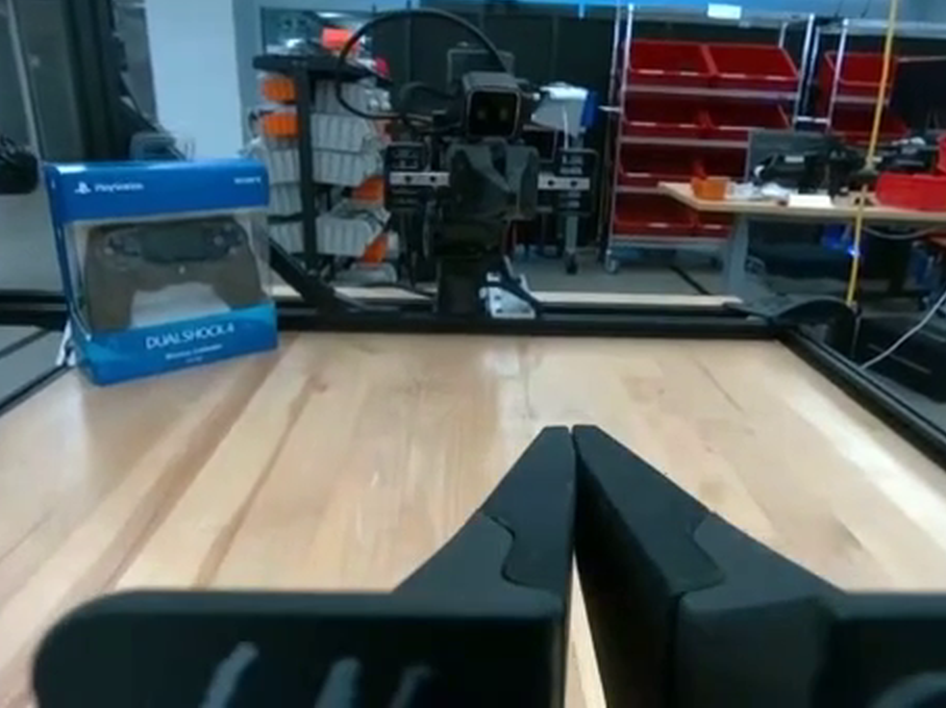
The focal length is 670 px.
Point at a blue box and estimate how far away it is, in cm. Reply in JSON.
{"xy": [157, 219], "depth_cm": 57.0}
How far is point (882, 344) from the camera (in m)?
2.92
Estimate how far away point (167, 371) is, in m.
0.61
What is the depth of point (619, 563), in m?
0.07
